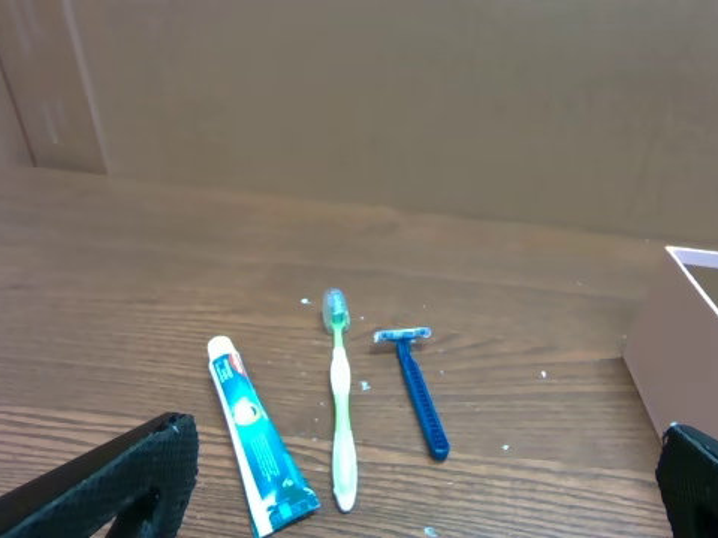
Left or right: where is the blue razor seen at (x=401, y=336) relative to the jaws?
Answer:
left
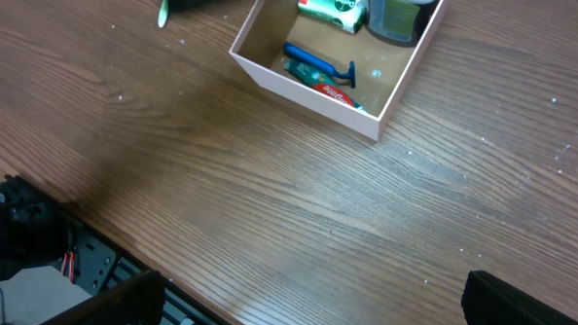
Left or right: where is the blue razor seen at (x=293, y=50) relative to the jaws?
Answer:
left
